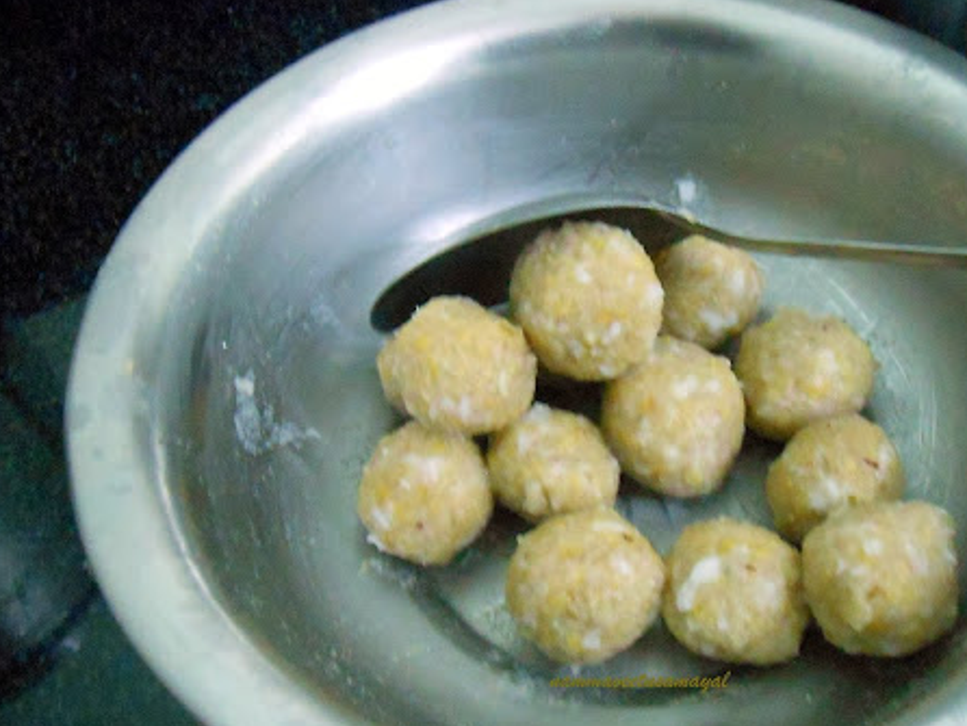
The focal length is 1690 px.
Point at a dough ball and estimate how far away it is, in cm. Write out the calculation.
Position in the image: (586, 300)
Edges: (556, 228), (619, 373)
Size in the image = √((619 − 556)² + (373 − 228)²) = 158 px
Physical size ≈ 3.5 cm
Distance = focal length × physical size ÷ size in the image = 1690 × 3.5 ÷ 158 = 37.4 cm
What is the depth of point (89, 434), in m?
0.331
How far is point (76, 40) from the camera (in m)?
0.484
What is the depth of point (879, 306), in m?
0.412
